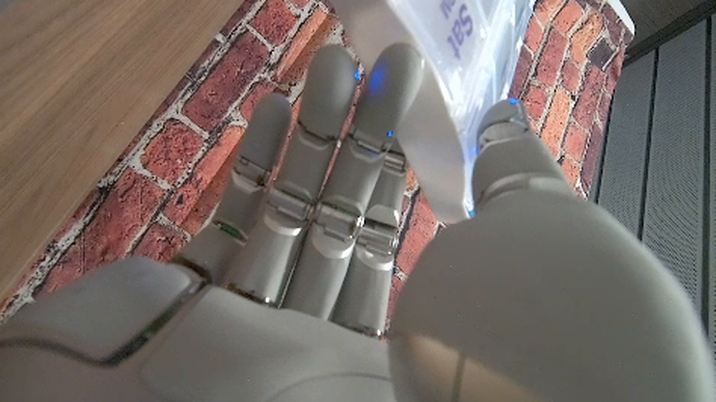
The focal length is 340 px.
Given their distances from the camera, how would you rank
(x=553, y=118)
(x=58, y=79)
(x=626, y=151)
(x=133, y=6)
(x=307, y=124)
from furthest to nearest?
1. (x=626, y=151)
2. (x=553, y=118)
3. (x=133, y=6)
4. (x=58, y=79)
5. (x=307, y=124)

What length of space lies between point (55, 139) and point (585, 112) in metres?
1.058

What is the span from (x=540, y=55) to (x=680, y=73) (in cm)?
139.0

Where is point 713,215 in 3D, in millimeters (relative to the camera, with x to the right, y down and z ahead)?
(1215, 54, 1271)

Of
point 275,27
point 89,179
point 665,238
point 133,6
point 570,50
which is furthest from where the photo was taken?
point 665,238

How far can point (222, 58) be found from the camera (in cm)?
54.6

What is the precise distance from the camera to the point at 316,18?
64.6 cm

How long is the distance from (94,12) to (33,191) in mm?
169

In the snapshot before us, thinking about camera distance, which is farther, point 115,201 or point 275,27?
point 275,27

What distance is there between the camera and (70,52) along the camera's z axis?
10.73 inches

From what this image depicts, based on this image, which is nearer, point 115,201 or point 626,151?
point 115,201

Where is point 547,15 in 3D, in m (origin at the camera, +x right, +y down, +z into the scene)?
(0.474, -0.428, 0.943)

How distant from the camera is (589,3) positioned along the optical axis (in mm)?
1045

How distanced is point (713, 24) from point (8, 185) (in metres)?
2.584

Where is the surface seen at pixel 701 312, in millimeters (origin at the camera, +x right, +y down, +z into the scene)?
(1069, 328, 1127)

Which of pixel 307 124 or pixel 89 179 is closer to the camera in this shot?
pixel 307 124

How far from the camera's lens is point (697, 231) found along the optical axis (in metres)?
1.273

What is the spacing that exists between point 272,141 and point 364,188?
0.037 meters

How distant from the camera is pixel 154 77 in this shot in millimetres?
424

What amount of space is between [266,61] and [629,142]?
1.804 metres

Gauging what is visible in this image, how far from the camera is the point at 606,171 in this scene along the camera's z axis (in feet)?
5.588

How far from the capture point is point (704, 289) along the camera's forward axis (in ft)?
3.801

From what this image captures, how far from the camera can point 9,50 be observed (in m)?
0.221
